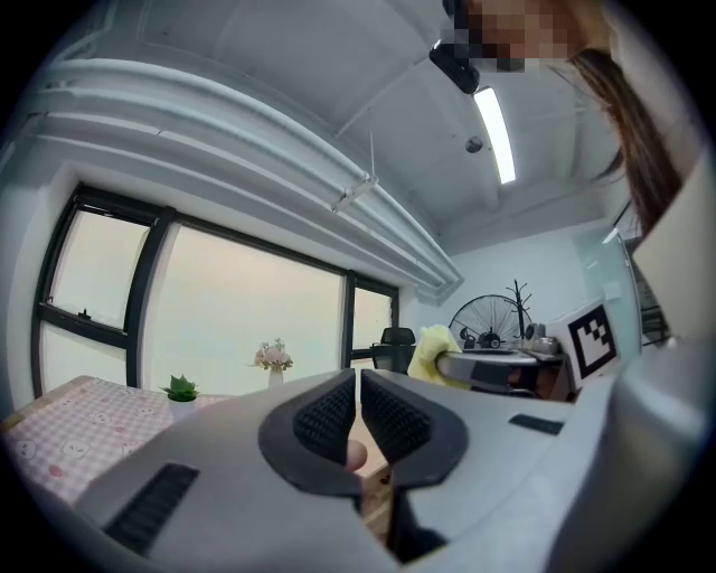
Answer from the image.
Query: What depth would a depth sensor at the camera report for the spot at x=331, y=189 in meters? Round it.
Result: 1.0 m
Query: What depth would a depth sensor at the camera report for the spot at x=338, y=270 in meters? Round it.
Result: 1.8 m
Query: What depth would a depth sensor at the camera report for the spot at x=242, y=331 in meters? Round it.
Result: 1.1 m
